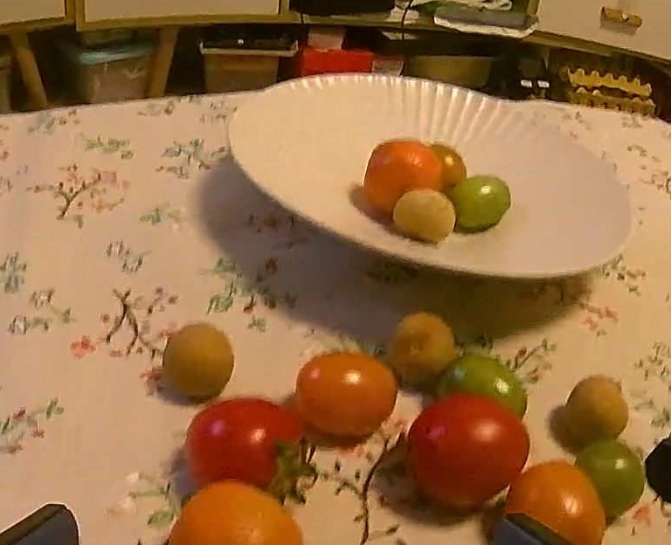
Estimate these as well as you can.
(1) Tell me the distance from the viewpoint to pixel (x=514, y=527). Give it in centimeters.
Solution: Pixel (x=514, y=527) sits about 11.9 centimeters away.
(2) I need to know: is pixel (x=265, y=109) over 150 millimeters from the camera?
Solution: yes
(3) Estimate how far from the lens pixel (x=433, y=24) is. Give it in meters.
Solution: The depth is 1.235 meters.
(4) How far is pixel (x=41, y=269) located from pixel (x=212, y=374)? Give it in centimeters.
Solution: The distance is about 10.9 centimeters.
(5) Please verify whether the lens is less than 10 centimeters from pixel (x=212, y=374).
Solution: no
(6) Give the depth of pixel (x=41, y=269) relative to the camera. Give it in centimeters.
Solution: Depth: 27.3 centimeters.
